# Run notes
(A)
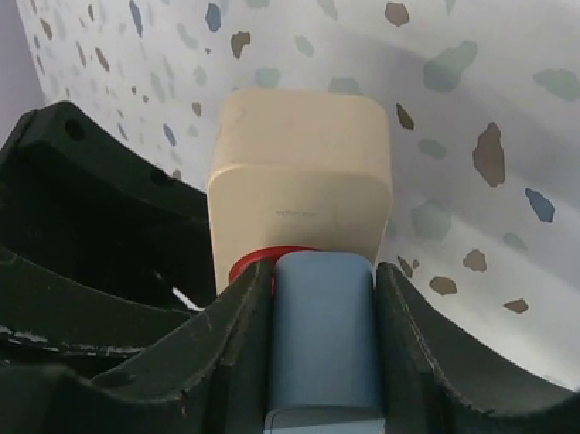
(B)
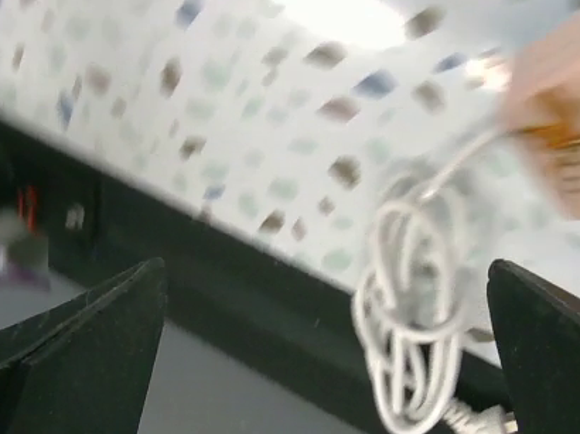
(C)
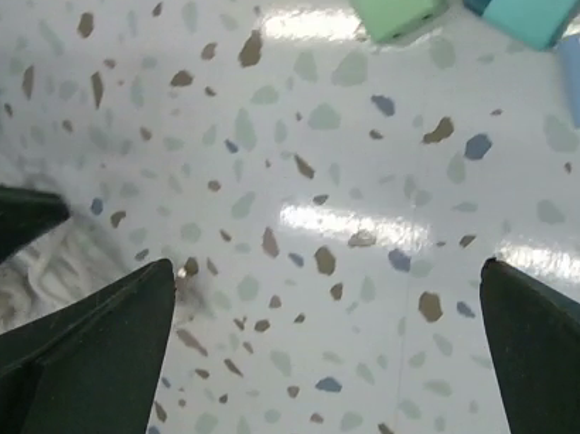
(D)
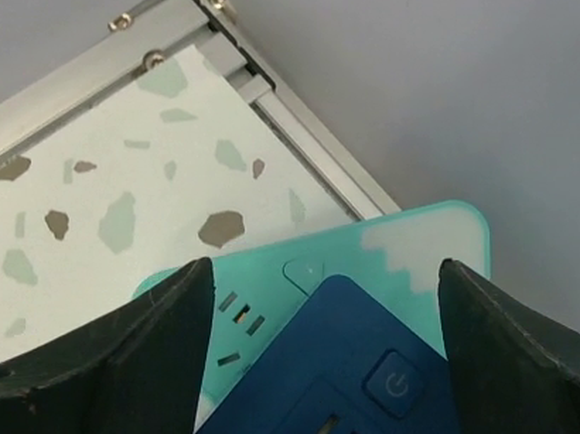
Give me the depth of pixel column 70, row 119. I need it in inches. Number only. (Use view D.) 10.1
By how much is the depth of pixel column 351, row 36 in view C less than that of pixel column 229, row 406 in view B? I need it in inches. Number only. 6.6
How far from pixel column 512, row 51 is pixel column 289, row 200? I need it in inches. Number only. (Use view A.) 3.0
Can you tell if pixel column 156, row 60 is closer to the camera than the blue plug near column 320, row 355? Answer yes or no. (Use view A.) no
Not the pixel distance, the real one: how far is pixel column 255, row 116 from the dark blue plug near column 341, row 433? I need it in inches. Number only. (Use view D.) 6.1
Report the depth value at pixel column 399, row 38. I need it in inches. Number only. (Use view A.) 7.1
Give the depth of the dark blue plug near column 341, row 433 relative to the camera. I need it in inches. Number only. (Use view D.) 5.0
